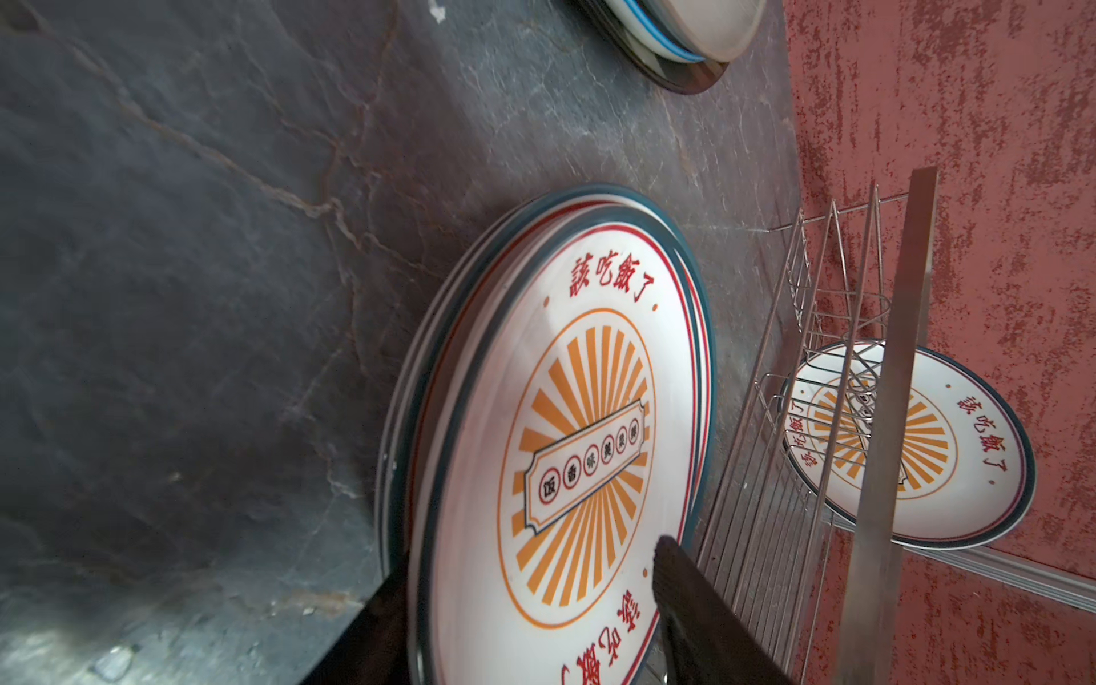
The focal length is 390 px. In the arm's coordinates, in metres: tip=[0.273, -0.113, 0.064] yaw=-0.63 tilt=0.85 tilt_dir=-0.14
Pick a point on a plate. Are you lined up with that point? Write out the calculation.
Plate: at (968, 460)
Where the gripper would land if lowered vertically: (487, 528)
Gap right in the image ~ 0.416 m
Gap up in the image ~ -0.069 m, ignoring height (the point only appears above the landing spot because of the viewpoint)
Image right, in the arm's axes = (cos(yaw), sin(yaw)) = (cos(-0.63), sin(-0.63)) = (0.808, -0.589)
Image up, in the arm's axes = (-sin(yaw), cos(yaw)) = (0.589, 0.808)
Move = gap right * image right + gap up * image up = 0.416 * (0.808, -0.589) + (-0.069) * (0.589, 0.808) = (0.295, -0.301) m
New position = tip + move = (0.273, -0.113) + (0.295, -0.301) = (0.568, -0.414) m
Length of the move = sqrt(0.295**2 + (-0.301)**2) = 0.421 m
Lined up (within 0.02 m)? 0.421 >= 0.02, so no
